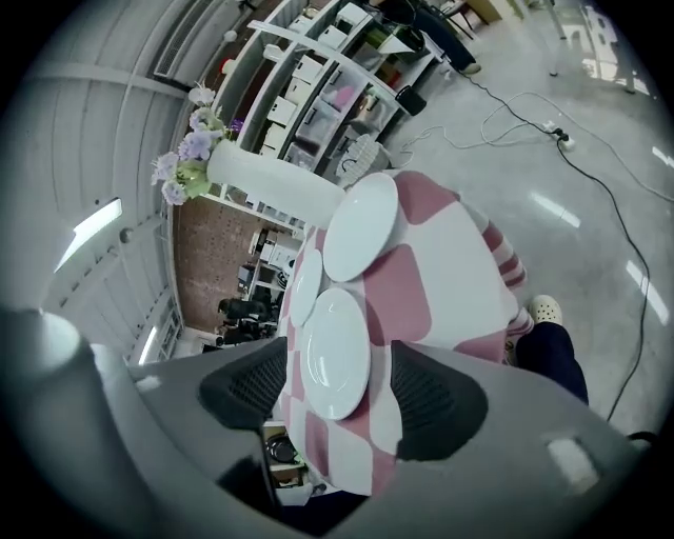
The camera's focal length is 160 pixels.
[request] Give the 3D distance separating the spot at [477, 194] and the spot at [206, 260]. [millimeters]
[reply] Approx. 3793 millimeters.
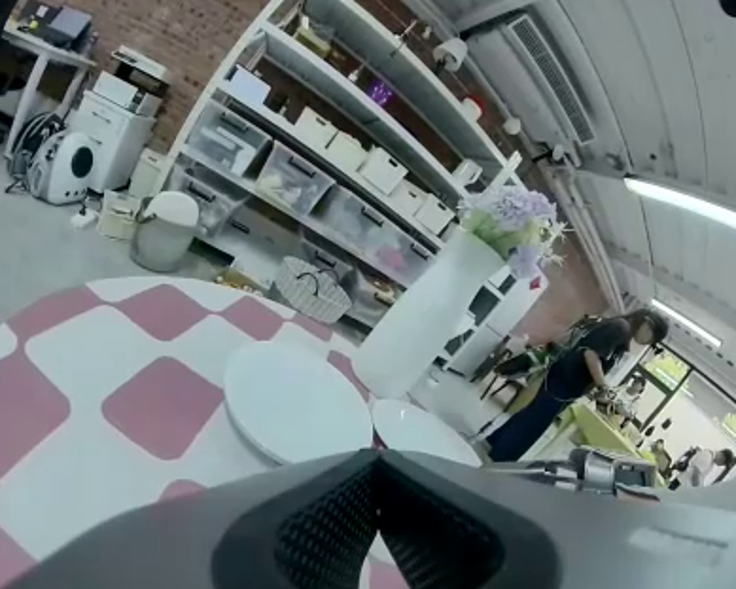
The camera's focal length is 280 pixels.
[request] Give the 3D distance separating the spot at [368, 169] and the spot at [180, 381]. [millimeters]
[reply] Approx. 1854 millimeters.
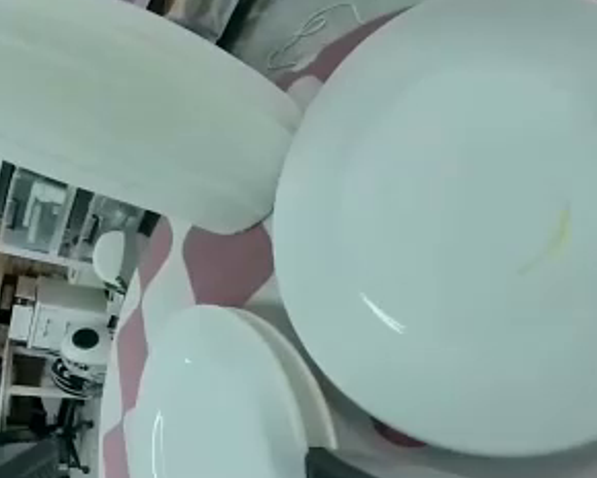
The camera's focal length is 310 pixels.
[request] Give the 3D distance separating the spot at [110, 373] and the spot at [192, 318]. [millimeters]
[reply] Approx. 175 millimeters.
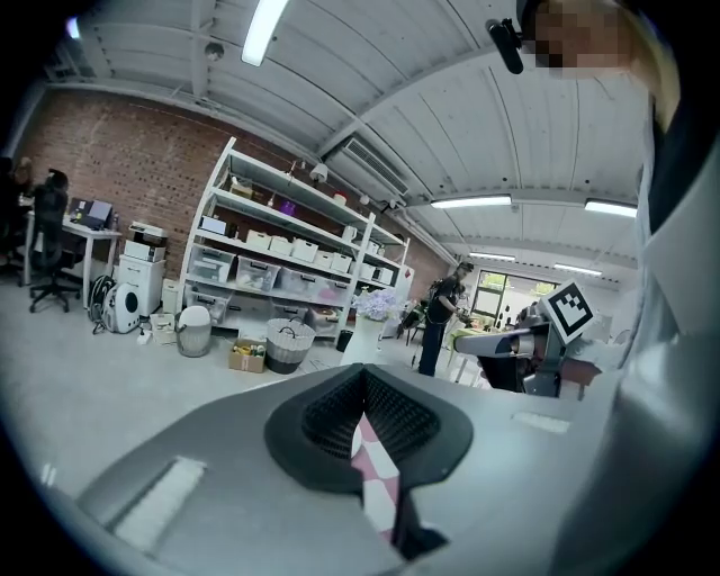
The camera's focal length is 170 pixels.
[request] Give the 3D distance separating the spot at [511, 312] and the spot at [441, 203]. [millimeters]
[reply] Approx. 4981 millimeters.
